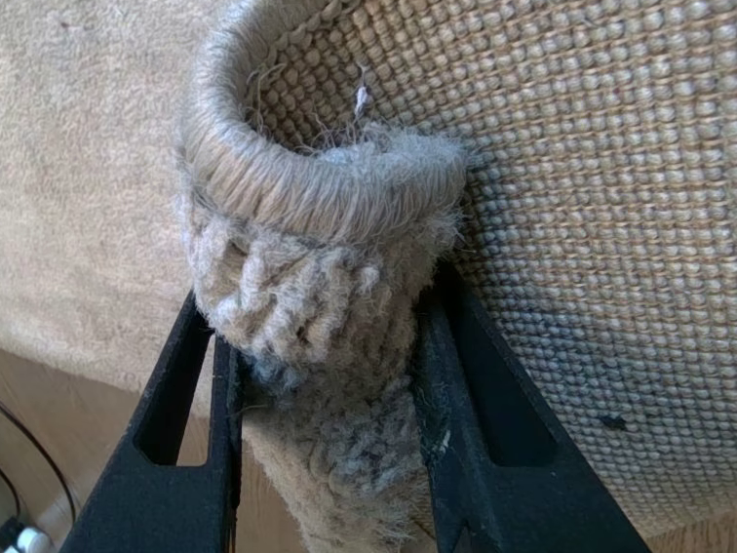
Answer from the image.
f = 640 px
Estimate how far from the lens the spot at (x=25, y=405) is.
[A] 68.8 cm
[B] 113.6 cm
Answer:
[A]
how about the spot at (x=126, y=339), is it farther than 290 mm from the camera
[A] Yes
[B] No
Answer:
[A]
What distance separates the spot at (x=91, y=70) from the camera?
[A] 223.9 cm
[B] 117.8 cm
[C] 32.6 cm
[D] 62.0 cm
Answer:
[C]
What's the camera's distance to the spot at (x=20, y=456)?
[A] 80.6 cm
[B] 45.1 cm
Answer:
[A]
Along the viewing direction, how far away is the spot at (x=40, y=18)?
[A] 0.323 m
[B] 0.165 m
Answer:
[A]
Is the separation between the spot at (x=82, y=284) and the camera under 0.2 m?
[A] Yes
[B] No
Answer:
[B]
